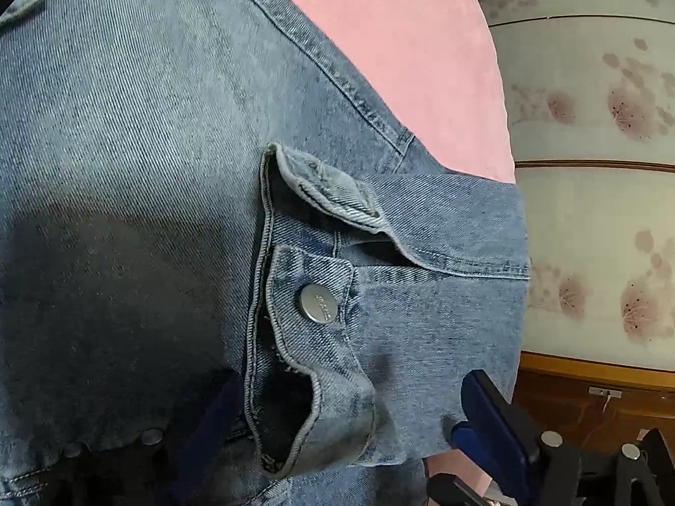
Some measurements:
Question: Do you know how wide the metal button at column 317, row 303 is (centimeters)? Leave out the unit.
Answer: 1.8

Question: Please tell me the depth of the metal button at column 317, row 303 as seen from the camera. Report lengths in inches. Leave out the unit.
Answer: 4.8

